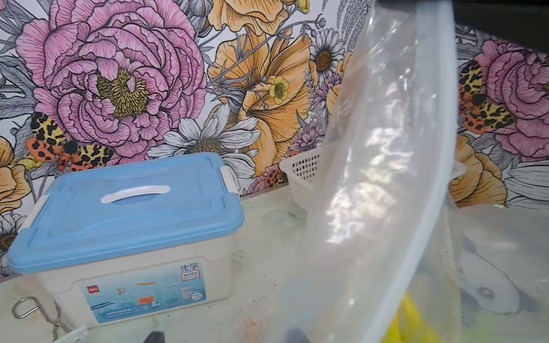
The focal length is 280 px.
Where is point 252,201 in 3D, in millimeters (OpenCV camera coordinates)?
(-65, 77, 750)

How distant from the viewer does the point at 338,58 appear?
2.676 feet

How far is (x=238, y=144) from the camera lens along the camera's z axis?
0.73 metres

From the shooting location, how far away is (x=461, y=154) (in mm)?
802

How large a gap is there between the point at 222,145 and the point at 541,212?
71.5 cm

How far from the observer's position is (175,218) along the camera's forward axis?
1.281 feet

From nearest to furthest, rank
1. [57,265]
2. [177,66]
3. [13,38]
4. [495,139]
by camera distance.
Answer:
[57,265], [13,38], [177,66], [495,139]

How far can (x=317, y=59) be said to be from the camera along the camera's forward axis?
779 mm

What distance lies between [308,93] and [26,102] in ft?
2.11

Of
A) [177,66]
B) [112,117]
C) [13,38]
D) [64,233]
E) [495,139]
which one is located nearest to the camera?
[64,233]

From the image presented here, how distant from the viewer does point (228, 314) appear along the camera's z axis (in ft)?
1.51

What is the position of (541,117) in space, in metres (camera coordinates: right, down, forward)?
(0.531, -0.098, 0.677)

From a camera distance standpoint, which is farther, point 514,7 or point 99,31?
point 99,31

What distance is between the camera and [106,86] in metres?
0.51

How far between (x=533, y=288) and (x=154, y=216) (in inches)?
25.75

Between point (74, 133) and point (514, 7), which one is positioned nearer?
point (514, 7)

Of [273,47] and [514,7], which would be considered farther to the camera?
[273,47]

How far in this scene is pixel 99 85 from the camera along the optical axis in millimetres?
503

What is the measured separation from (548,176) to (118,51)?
90.2cm

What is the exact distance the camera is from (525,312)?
513 millimetres

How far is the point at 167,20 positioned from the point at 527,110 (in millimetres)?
761

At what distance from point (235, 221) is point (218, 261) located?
0.08m

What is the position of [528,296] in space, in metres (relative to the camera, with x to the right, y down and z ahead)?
(0.420, 0.200, 0.540)
